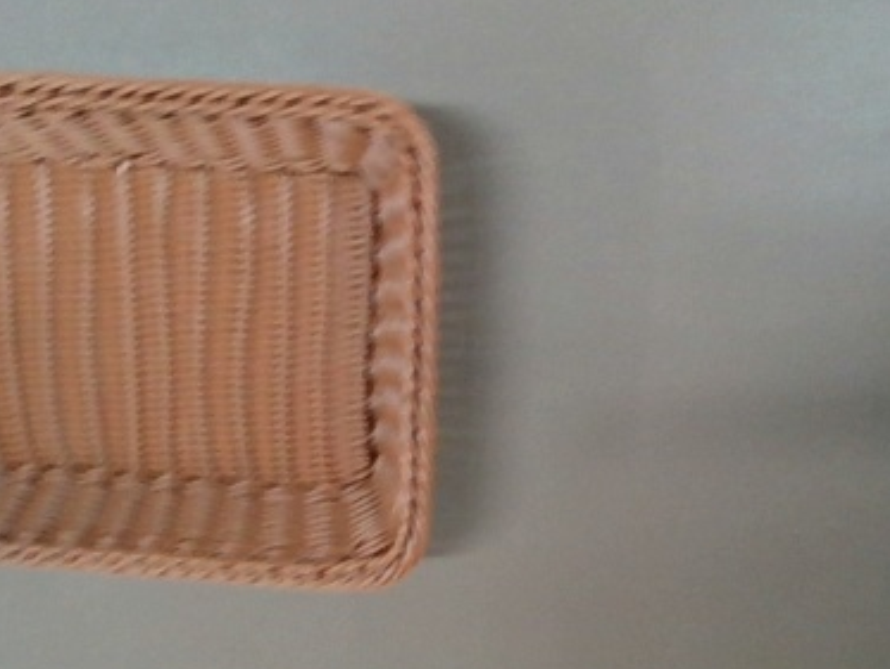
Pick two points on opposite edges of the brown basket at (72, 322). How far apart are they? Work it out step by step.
Actual size ≈ 24.3 cm
Edge pixels: (66, 564), (91, 79)
Size in pixels = √((91 − 66)² + (564 − 79)²) = 486 px
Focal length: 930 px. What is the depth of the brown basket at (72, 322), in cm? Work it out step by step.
Distance = focal length × actual size ÷ size in pixels = 930 × 24.3 ÷ 486 = 46.5 cm
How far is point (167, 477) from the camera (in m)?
0.53
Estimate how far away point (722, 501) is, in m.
0.52
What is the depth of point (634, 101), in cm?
47.6
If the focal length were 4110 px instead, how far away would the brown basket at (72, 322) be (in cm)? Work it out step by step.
Distance = focal length × actual size ÷ size in pixels = 4110 × 24.3 ÷ 486 = 205.5 cm
